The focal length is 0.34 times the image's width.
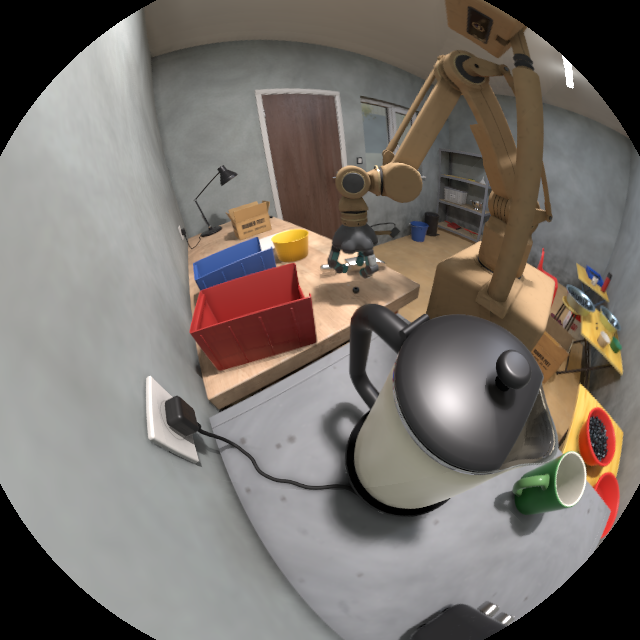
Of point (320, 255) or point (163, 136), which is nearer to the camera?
point (320, 255)

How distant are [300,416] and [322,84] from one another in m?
2.656

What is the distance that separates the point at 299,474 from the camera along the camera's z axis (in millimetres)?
250

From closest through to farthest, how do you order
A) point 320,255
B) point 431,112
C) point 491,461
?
point 491,461
point 431,112
point 320,255

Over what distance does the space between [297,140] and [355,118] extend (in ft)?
2.600

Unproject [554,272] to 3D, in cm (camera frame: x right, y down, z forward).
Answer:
(366.3, -74.2, 188.0)

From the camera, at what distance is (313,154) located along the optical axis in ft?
5.616

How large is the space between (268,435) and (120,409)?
8.98 inches

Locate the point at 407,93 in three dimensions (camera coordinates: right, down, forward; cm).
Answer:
(118.1, -305.7, 158.2)

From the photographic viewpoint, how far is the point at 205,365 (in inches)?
17.45

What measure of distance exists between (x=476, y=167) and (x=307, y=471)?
430.1cm

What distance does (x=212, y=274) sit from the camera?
0.519m

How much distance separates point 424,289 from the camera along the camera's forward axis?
2000 mm

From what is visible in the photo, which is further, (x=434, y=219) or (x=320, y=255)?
(x=434, y=219)

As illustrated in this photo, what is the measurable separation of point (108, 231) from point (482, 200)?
4.300m

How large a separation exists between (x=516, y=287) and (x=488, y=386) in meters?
0.500

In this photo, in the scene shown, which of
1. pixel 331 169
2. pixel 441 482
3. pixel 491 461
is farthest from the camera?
pixel 331 169

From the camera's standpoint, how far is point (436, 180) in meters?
2.757

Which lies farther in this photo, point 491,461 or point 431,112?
point 431,112

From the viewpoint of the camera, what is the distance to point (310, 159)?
68.19 inches

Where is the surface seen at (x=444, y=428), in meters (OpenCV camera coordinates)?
(0.061, 0.054, 0.085)

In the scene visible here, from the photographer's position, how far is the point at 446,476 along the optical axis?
8.3 cm

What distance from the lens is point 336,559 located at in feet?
0.492
